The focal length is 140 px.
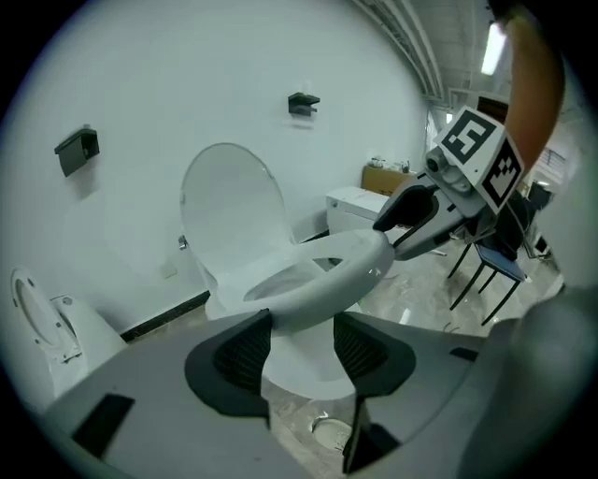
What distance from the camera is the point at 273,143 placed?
687 millimetres

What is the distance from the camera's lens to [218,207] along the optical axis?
388mm

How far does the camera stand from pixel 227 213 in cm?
41.0

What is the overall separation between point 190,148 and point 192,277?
676 mm

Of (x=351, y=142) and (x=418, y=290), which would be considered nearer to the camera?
(x=418, y=290)

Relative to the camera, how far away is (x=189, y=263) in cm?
65.5

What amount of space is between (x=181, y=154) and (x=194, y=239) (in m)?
0.42

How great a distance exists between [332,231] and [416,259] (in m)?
0.80

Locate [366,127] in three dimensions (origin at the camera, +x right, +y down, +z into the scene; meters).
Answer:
(0.642, -1.098, 1.071)

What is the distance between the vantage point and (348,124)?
0.94m

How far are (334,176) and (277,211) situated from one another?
0.81 meters

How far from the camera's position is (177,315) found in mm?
682

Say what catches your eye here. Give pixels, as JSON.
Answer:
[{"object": "ring", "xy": [321, 280]}]

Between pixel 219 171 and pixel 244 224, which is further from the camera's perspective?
pixel 244 224

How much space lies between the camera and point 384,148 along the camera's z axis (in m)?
1.40

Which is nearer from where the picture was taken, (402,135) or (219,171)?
(219,171)

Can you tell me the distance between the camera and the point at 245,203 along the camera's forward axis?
43.7 cm

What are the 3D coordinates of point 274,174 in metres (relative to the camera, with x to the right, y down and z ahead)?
(-0.152, -0.393, 0.777)
